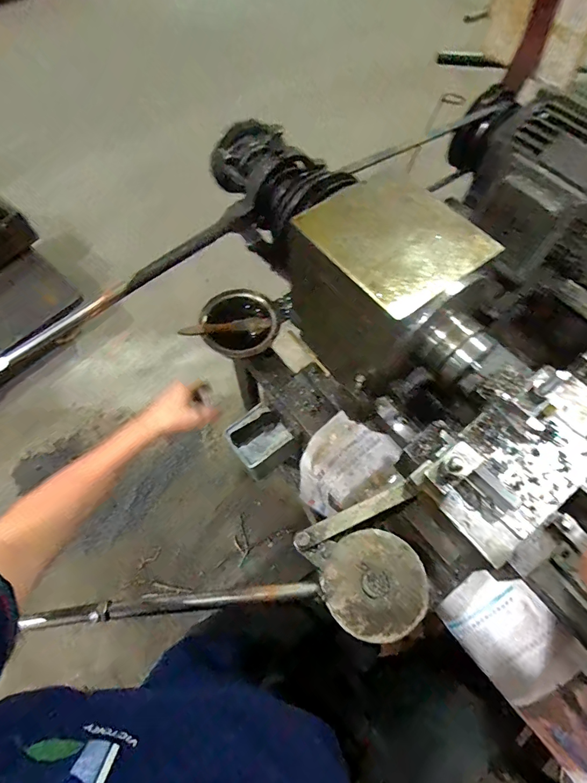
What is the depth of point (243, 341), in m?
0.659
